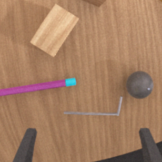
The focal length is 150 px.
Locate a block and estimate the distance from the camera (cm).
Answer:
(54, 30), 15.4 cm

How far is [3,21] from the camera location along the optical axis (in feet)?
0.572

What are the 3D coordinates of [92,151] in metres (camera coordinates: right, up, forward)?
(0.018, -0.120, 0.236)

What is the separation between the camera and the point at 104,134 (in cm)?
23.1

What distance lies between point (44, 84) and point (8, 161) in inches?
6.55

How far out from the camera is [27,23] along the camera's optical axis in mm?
180

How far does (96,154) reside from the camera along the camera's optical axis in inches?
9.41

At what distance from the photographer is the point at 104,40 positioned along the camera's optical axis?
19.8 cm

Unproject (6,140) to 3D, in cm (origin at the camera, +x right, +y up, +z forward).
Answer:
(-12.3, -9.6, 21.2)

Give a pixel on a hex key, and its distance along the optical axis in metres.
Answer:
(98,113), 0.217 metres

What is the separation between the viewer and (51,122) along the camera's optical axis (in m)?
0.214

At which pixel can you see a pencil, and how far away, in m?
(31,88), 0.190 m

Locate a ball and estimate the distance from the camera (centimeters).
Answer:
(139, 84), 18.0 centimeters

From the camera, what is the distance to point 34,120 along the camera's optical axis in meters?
0.210

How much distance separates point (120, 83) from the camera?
0.215m
